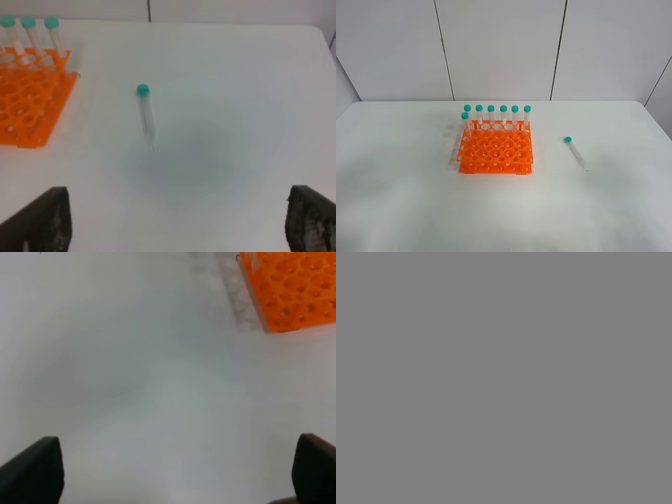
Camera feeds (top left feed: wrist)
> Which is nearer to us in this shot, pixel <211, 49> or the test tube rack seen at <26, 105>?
test tube rack seen at <26, 105>
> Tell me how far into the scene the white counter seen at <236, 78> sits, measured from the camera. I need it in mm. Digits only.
572
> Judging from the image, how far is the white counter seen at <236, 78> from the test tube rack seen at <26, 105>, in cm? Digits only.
34.6
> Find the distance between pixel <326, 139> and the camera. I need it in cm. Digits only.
48.4
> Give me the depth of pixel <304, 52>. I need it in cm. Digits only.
62.6
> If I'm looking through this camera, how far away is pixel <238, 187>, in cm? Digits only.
42.8
